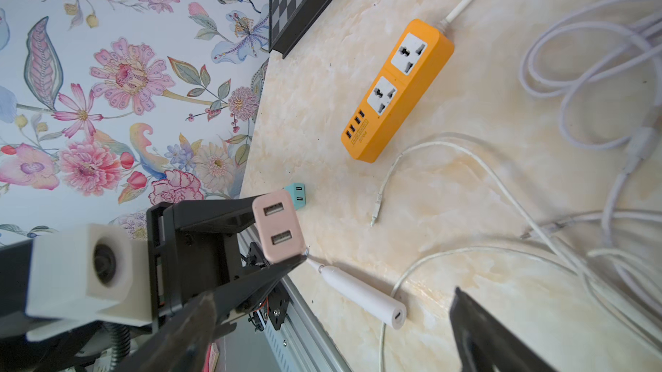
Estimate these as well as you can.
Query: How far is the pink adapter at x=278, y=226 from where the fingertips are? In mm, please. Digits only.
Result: 66
